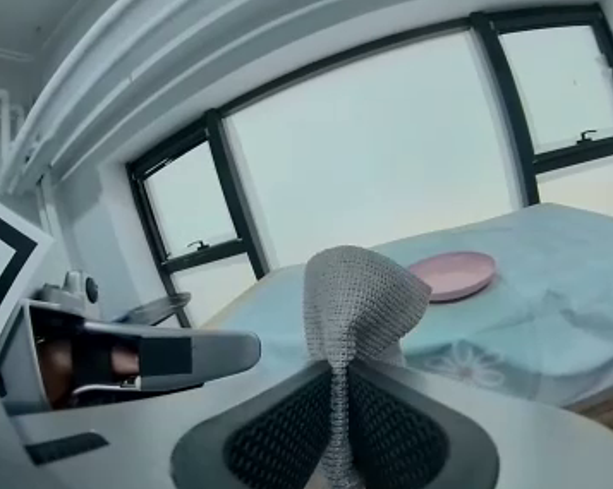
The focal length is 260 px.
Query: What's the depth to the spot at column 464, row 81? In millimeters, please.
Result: roughly 1100 millimeters
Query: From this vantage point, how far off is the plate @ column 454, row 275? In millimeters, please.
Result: roughly 581 millimeters
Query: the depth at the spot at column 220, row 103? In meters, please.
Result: roughly 1.511 meters
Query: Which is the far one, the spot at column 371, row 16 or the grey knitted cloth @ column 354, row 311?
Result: the spot at column 371, row 16
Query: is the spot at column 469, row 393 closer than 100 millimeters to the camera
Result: yes
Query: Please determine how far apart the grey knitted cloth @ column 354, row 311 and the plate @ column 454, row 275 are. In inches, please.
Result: roughly 23.1 inches
